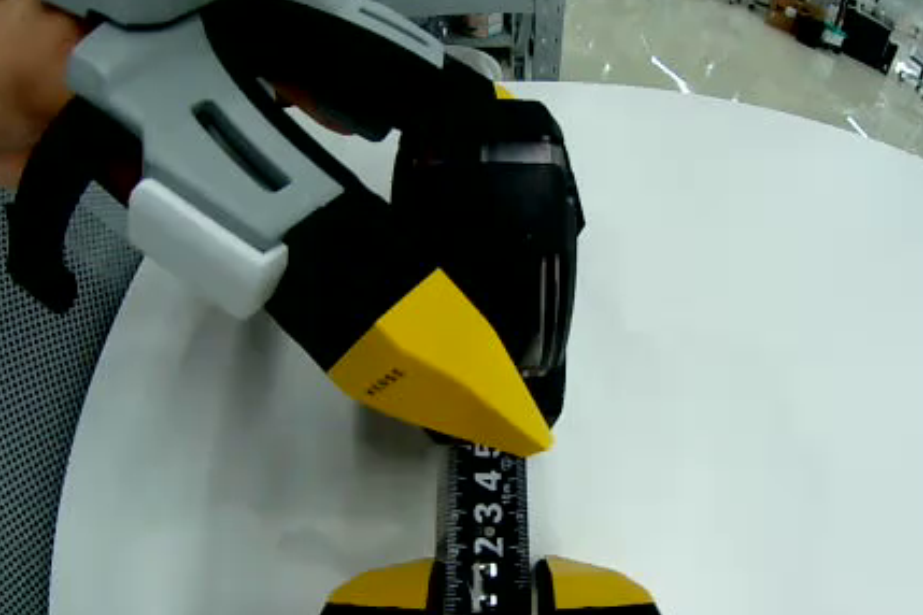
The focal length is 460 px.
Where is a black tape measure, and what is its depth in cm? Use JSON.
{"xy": [485, 551], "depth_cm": 11.1}
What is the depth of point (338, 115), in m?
0.133
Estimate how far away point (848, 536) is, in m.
0.122
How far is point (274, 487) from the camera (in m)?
0.138
